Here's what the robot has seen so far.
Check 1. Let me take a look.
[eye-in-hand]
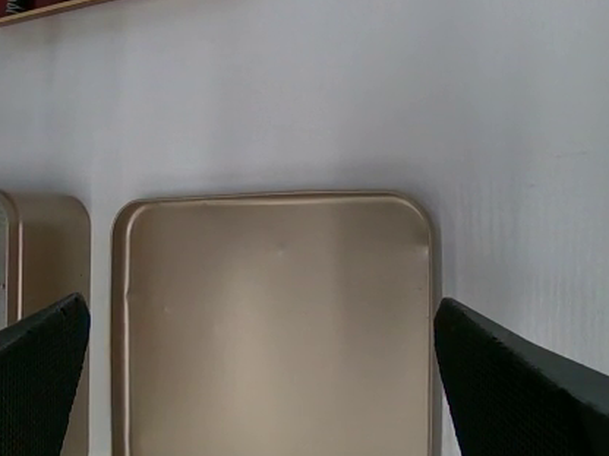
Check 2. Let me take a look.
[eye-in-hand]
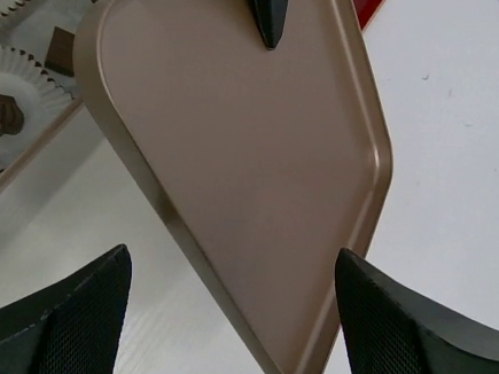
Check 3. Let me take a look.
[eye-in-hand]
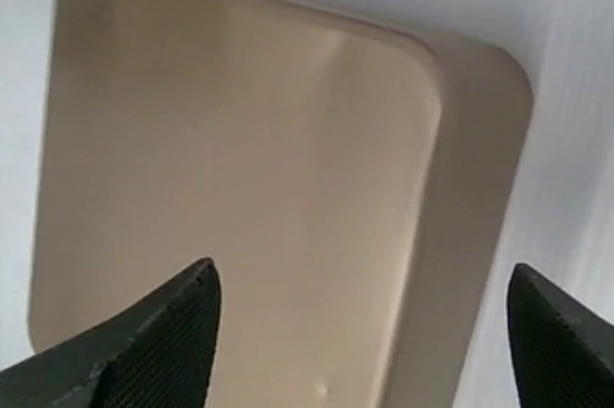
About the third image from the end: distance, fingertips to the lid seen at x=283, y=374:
15.7 centimeters
